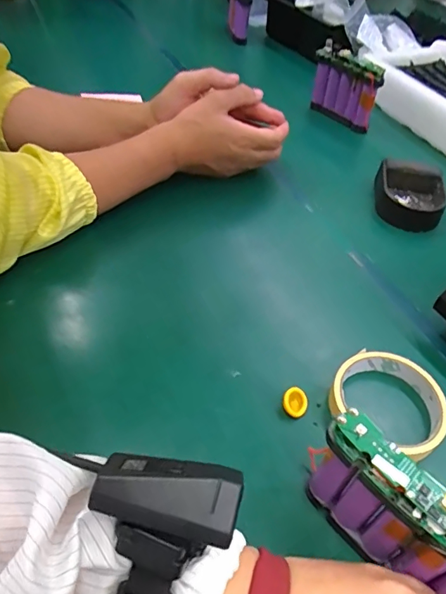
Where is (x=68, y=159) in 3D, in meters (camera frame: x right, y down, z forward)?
(-0.152, -0.135, 0.456)

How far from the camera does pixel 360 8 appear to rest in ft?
2.608

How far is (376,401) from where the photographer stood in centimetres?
38.3

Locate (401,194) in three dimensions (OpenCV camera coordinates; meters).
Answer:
(0.221, -0.127, 0.575)

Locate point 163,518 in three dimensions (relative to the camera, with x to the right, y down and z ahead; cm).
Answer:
(-2.8, 10.3, 21.6)

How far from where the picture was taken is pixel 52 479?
0.218 metres

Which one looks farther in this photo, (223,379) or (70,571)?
(223,379)

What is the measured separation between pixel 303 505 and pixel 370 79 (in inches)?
22.48

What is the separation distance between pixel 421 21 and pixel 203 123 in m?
0.849

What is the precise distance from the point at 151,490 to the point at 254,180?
0.452m

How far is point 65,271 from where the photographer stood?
0.466 meters

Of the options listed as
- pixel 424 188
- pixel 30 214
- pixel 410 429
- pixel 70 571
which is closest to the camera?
pixel 70 571

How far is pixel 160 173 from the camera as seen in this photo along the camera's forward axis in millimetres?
531

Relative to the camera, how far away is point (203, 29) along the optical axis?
1283 millimetres

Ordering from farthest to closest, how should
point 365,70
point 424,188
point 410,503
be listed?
point 365,70, point 424,188, point 410,503

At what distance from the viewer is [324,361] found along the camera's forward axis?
410 mm

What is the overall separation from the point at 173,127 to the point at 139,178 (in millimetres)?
68

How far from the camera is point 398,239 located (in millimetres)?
580

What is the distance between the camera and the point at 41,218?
1.416ft

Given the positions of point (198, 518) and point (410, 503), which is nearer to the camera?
point (198, 518)

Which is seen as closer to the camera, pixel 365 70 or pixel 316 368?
pixel 316 368

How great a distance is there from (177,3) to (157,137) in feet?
2.797

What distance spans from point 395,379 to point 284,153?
0.404 m
